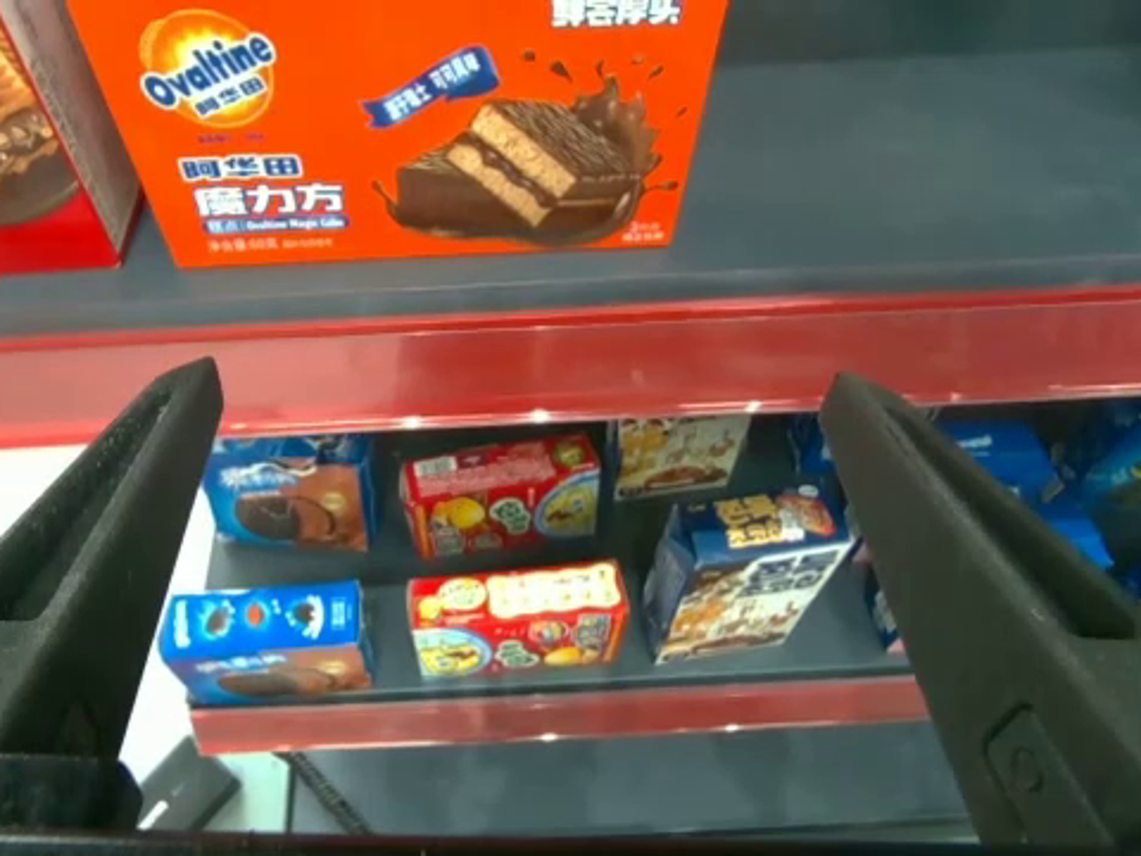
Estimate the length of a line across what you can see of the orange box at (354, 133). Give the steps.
Actual size ~ 17.2 cm
Edges: (122, 133), (697, 133)
Size in the image = 697 - 122 = 575 px
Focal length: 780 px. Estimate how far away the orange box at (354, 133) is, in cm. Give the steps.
Distance = focal length * actual size / size in the image = 780 * 17.2 / 575 = 23.3 cm
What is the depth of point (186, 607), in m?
0.57
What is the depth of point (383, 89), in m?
0.22
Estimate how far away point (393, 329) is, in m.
0.26
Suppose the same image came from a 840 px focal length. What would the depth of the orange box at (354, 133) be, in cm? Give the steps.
Distance = focal length * actual size / size in the image = 840 * 17.2 / 575 = 25.1 cm
